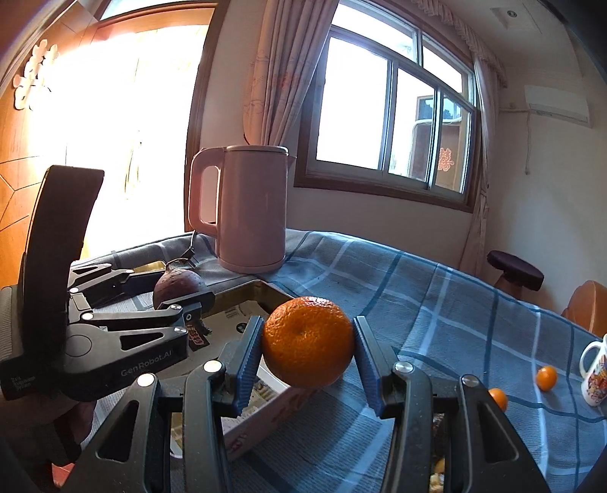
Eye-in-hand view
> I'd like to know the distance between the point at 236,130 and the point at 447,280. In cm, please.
102.6 centimetres
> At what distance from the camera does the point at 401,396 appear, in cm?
6.2 centimetres
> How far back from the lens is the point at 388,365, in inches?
2.9 inches
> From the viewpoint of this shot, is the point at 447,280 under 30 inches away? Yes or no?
Yes
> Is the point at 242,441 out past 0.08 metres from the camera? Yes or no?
Yes
